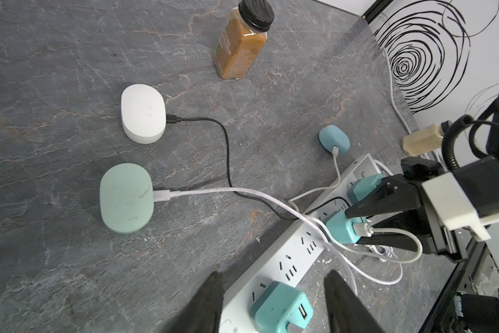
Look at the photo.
Along the tool axis, the white oval case at 143,112 sits beyond the tool tip by 6.1 inches.
Straight-line range from the fingertips to the long white power strip at 286,256: 6.6 inches.
The sideways correction needed to align the end effector with the white oval case at 143,112 is 5.3 inches to the left.
Judging by eye, the black cap at 256,11 is 9.8 inches from the camera.
The mint-green oval earbud case at 126,197 lies to the gripper's left.
Relative to where the gripper currently aims, the black cap at 256,11 lies 0.7 inches to the left and 4.5 inches up.
For the fingertips to be even with the smaller blue case at 333,139, the arm must advance 11.6 inches.
Moving straight along its axis, the tool tip reaches the level of the mint-green oval earbud case at 126,197 after 3.7 inches.
